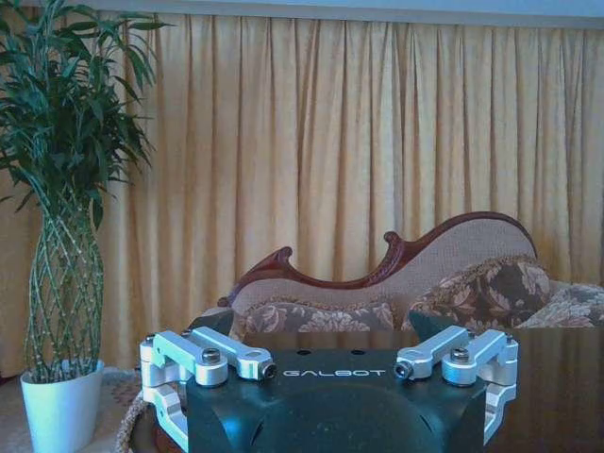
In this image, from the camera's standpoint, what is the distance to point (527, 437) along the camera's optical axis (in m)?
0.396

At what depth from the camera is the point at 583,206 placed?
103.80 inches

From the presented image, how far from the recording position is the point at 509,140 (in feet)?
8.416

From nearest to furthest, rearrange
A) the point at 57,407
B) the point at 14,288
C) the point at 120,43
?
the point at 57,407 → the point at 120,43 → the point at 14,288

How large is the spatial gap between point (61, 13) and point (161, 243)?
4.255 ft

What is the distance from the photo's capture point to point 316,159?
8.120 ft

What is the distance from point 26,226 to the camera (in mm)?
2340

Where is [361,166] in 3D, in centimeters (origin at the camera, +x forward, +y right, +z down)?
(247.0, 38.3, -42.8)

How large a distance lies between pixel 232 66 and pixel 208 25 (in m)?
0.306

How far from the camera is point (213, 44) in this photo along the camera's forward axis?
7.844ft

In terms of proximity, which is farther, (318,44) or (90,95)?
(318,44)

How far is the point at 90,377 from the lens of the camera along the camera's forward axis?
1.709 meters

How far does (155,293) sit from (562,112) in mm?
3021

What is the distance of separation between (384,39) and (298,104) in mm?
724

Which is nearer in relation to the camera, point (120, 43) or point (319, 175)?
point (120, 43)

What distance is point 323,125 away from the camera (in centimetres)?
246.8

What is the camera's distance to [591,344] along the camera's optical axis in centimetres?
66.4

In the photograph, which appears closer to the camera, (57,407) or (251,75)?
(57,407)

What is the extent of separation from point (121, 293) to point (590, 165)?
332.4 cm

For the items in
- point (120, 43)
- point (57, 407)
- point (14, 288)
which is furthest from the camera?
point (14, 288)

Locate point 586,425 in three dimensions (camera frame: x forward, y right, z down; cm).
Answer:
(42.0, 32.0, 22.1)

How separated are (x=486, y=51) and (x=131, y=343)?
3.072 m

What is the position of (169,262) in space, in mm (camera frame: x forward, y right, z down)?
(2397, -871, 205)
